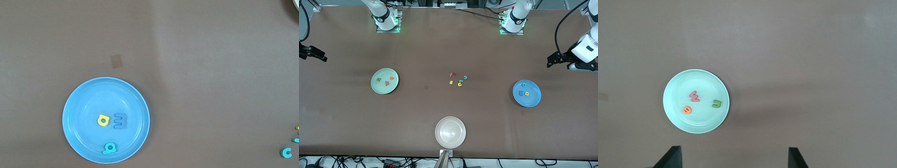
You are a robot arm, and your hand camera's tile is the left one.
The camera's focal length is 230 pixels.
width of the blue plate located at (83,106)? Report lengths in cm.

Around 20 cm, I'd say.

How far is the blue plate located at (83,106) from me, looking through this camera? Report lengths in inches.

Its depth is about 21 in.

